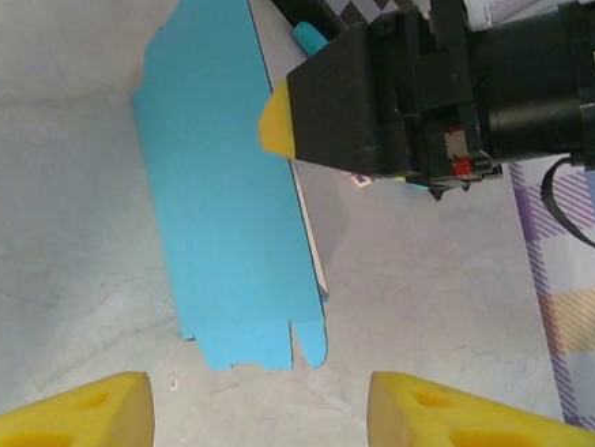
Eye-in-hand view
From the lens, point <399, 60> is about 209 mm away.
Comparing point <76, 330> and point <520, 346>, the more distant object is point <520, 346>.
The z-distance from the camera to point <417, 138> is 212 mm.
